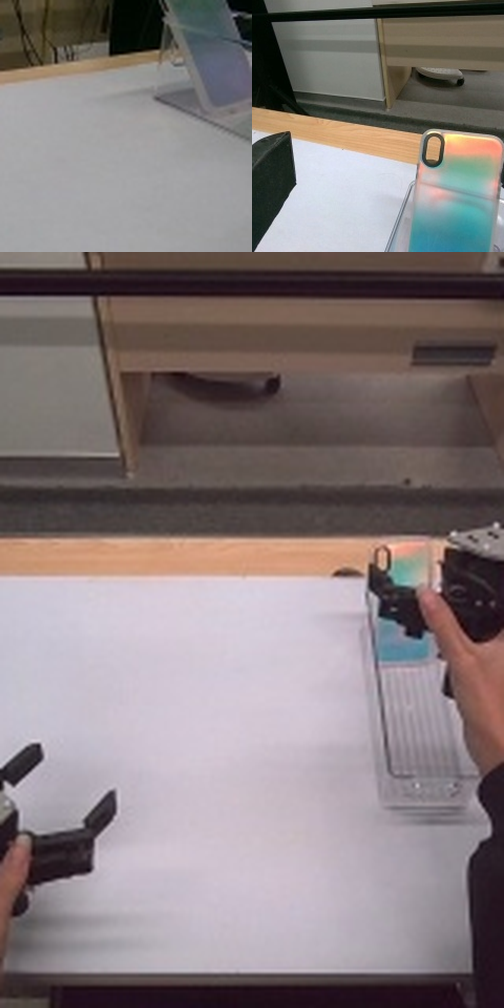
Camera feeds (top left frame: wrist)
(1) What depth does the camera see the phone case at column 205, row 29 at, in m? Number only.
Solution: 0.473
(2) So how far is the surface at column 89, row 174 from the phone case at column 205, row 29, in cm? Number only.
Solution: 19.2
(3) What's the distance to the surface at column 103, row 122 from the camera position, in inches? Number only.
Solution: 17.2
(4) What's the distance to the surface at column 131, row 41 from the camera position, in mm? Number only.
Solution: 1664
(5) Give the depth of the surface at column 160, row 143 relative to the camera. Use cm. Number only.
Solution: 41.0
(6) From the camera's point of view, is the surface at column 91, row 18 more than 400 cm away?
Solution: No
